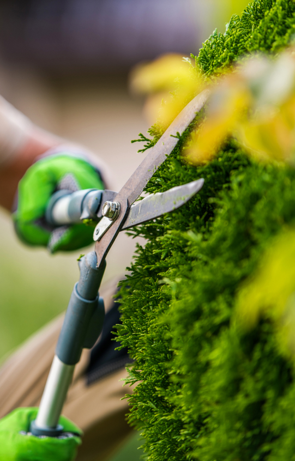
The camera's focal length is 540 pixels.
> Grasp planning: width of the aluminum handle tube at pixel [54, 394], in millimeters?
approx. 29 millimeters
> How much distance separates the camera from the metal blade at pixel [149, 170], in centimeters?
approx. 57.2 centimeters
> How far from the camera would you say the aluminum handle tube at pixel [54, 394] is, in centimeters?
approx. 68.4 centimeters
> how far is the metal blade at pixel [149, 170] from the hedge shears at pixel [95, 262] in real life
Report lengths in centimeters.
approx. 13.0 centimeters
